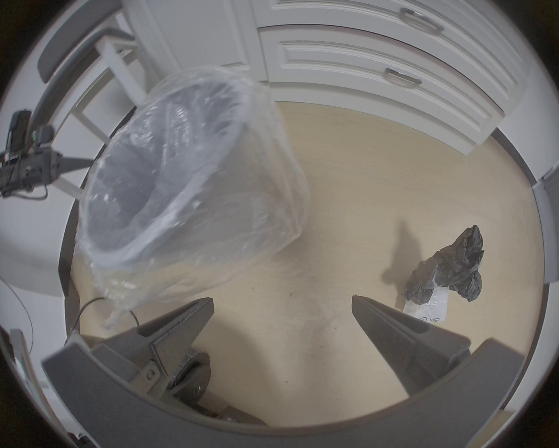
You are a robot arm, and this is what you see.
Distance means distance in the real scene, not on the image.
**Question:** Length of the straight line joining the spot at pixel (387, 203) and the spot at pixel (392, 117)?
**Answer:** Best guess: 0.34 meters.

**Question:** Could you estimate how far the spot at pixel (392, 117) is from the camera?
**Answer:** Close to 0.36 meters.

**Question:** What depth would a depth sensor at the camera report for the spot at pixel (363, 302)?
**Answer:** That's 0.08 meters.

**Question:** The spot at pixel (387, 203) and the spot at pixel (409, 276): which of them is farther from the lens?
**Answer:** The spot at pixel (387, 203), by depth.

